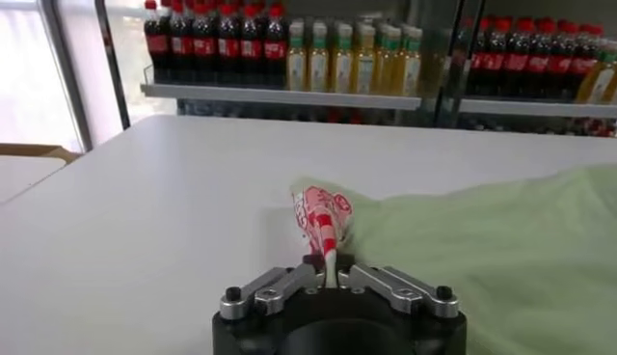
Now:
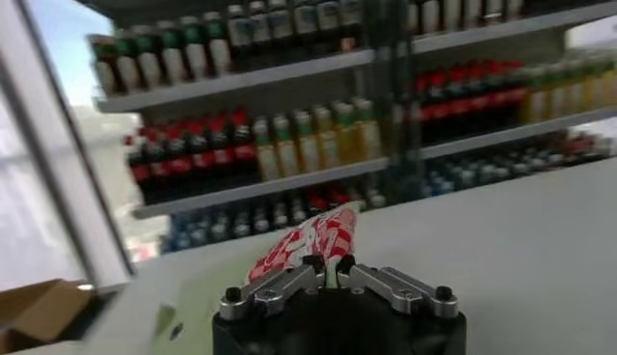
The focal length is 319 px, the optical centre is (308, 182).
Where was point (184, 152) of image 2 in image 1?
[209, 34]
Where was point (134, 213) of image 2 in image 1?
[142, 87]
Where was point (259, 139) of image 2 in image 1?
[293, 40]
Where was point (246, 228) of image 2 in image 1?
hidden
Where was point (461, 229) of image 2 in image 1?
[501, 164]
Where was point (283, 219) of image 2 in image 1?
hidden
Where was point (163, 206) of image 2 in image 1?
[174, 89]
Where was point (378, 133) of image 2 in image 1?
[418, 69]
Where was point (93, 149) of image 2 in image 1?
[112, 12]
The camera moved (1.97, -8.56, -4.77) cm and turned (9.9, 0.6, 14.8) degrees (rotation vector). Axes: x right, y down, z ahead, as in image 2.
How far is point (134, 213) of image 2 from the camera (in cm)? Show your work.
In image 1: (142, 87)
Lens distortion: small
With the camera's turn undone = (142, 87) rotated by (-9.9, -0.6, -14.8) degrees = (130, 188)
Shift in y = 188 - 213 = -25 px
Pixels from centre = 188 - 182 = 6 px
Depth = (focal length * move down - pixels from centre * move ahead) / shift = (319 * (-8.56) - 6 * (-4.77)) / (-25) = (-2730.64 - (-28.62)) / (-25) = -2702.02 / (-25) = 108.1 cm
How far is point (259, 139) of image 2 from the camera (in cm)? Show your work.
In image 1: (293, 40)
Lens distortion: small
With the camera's turn undone = (293, 40) rotated by (-9.9, -0.6, -14.8) degrees = (264, 110)
Shift in y = 110 - 139 = -29 px
Pixels from centre = 110 - 182 = -72 px
Depth = (focal length * move down - pixels from centre * move ahead) / shift = (319 * (-8.56) - (-72) * (-4.77)) / (-29) = (-2730.64 - 343.44) / (-29) = -3074.08 / (-29) = 106.0 cm
